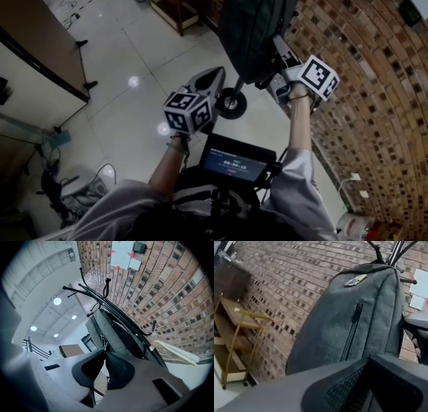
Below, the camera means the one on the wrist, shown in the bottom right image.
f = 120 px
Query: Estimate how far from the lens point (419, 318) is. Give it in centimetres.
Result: about 16.7 cm
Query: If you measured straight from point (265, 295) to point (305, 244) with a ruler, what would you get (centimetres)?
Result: about 69.7 cm
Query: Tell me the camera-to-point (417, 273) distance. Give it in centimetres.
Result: about 60.0 cm
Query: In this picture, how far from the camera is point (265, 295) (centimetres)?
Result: about 130.9 cm
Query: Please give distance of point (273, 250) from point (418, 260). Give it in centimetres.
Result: about 170.0 cm
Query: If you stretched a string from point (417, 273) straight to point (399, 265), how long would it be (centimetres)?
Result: about 15.7 cm
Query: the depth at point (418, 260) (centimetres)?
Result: about 59.5 cm
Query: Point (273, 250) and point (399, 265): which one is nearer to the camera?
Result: point (399, 265)
